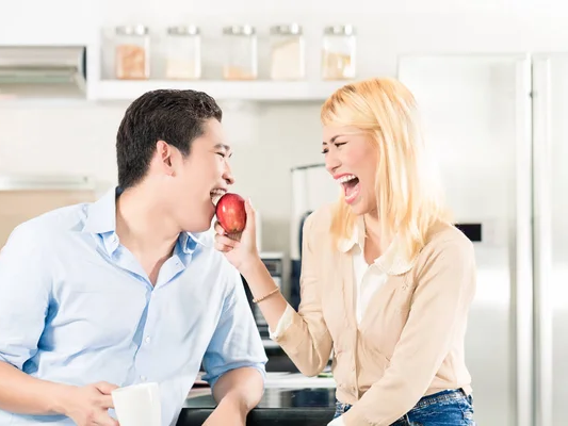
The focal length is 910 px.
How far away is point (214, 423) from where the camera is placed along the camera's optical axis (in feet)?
5.45

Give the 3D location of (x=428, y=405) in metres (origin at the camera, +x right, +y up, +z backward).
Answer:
(0.26, -0.35, -1.64)

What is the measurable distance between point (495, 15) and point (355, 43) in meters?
0.60

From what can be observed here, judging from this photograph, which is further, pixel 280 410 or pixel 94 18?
pixel 94 18

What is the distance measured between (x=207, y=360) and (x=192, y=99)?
534 mm

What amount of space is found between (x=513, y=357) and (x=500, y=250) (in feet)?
1.26

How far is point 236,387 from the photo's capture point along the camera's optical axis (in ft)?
5.76

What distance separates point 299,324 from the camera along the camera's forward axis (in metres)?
1.74

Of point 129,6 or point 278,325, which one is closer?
point 278,325

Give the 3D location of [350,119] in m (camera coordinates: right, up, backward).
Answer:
(0.12, 0.17, -1.68)

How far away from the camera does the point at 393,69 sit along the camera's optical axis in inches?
148

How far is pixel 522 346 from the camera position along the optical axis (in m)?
3.23

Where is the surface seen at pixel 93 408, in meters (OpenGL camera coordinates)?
(-0.31, -0.32, -1.50)

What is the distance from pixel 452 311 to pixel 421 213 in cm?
19

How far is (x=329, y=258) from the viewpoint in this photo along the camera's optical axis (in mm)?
1762

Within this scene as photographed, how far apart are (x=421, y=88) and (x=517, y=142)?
39 centimetres

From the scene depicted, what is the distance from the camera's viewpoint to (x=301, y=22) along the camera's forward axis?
12.5 feet

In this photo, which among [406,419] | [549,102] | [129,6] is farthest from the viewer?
[129,6]

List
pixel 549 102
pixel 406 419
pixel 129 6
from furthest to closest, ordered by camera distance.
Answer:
1. pixel 129 6
2. pixel 549 102
3. pixel 406 419

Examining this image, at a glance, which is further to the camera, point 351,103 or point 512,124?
point 512,124

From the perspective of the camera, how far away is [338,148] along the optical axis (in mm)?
1710

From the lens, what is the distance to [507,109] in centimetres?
328

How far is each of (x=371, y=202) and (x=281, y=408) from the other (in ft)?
1.41
